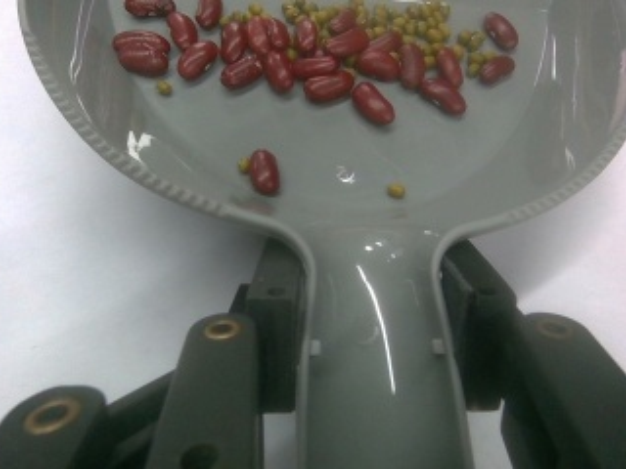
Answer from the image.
How far back from the lens is the spot at x=165, y=298 (cm)? Roughly 12.3 cm
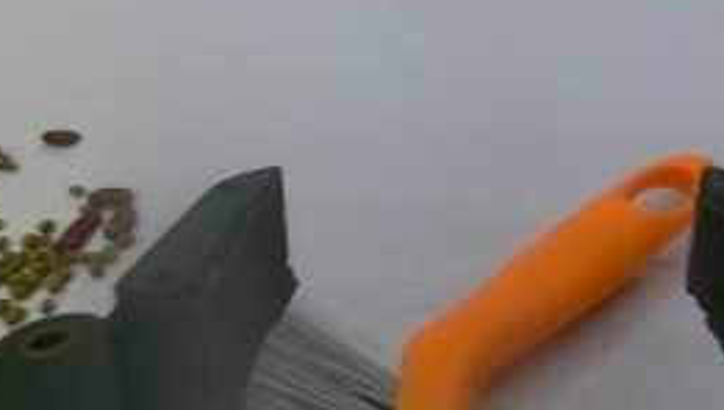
How far back from the lens is the spot at x=101, y=81 (cm)? Roughly 27.9 cm
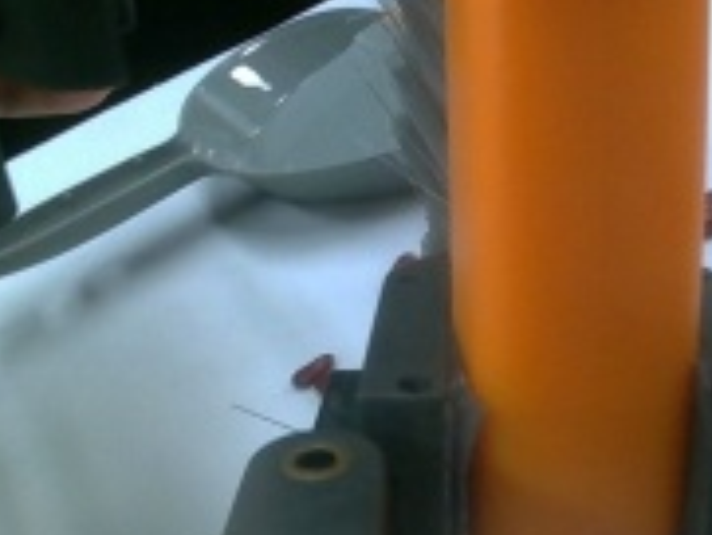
How far back from the lens is the spot at x=332, y=104 (cm)? Roughly 44.2 cm
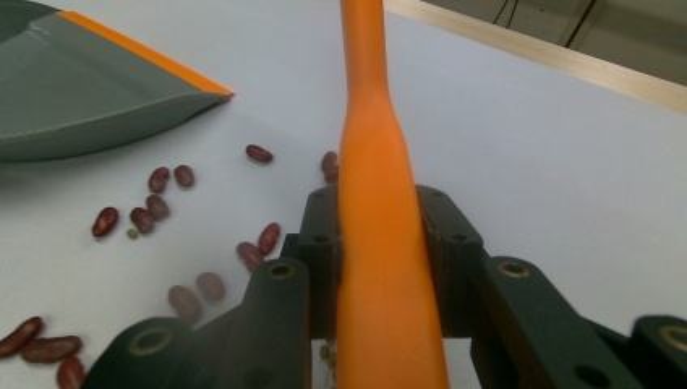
How far back from the lens is the spot at x=31, y=167 (cm)? Roughly 18.1 cm
